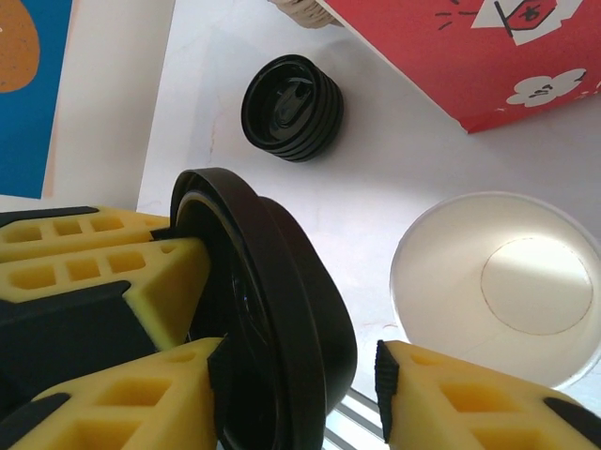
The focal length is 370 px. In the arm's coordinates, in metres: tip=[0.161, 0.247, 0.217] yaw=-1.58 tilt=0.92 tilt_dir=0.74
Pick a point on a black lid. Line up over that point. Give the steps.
Black lid: at (293, 105)
Going straight down, the gripper lands at: (340, 348)
Offset right in the picture ≈ -0.157 m
Offset up in the picture ≈ 0.182 m
Picture right, in the arm's axes = (cos(yaw), sin(yaw)) = (cos(-1.58), sin(-1.58)) = (-0.009, -1.000)
Picture up, in the arm's axes = (-sin(yaw), cos(yaw)) = (1.000, -0.009)
Move = offset right × picture right + offset up × picture up = -0.157 × (-0.009, -1.000) + 0.182 × (1.000, -0.009) = (0.183, 0.155) m
New position = tip + move = (0.161, 0.247) + (0.183, 0.155) = (0.344, 0.402) m
Distance to move = √(0.183² + 0.155²) = 0.240 m
Lined up already (within 0.02 m)? 0.240 ≥ 0.02, so no
